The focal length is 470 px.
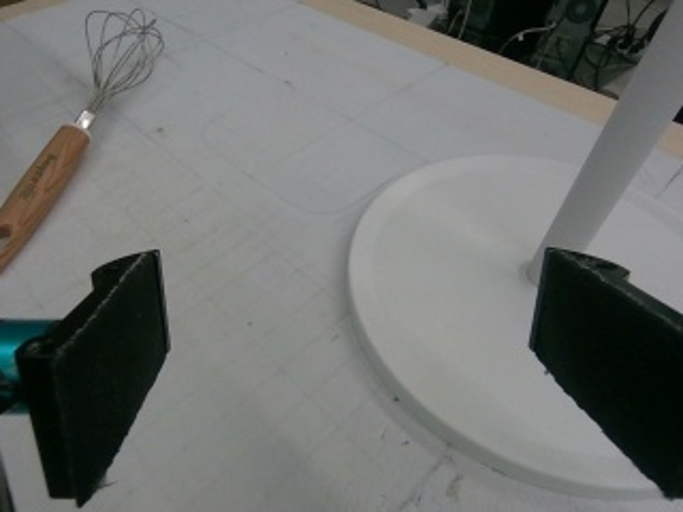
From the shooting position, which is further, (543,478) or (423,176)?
(423,176)

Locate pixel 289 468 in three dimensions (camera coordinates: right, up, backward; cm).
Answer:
(-2.2, -8.8, -19.1)

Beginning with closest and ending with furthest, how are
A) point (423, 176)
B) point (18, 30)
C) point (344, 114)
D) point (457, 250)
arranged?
1. point (457, 250)
2. point (423, 176)
3. point (344, 114)
4. point (18, 30)

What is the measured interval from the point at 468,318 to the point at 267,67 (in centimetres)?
30.1

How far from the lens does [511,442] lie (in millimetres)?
192

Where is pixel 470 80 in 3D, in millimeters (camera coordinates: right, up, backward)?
(110, 152, -409)

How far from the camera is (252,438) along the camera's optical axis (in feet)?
0.649

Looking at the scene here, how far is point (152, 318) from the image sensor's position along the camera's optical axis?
0.094 metres

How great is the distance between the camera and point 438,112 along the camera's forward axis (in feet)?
1.226

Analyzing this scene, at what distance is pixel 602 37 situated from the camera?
187.4cm

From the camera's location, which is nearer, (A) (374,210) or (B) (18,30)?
(A) (374,210)

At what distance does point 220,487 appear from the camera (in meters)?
0.184

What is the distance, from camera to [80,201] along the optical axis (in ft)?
0.950

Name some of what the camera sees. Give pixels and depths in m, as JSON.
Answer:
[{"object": "whisk", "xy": [50, 161], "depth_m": 0.283}]

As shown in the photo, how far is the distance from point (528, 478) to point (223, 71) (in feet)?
1.244

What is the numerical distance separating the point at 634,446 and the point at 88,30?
1.809ft

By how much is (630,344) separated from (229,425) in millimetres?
166

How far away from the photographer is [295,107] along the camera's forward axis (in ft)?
1.221
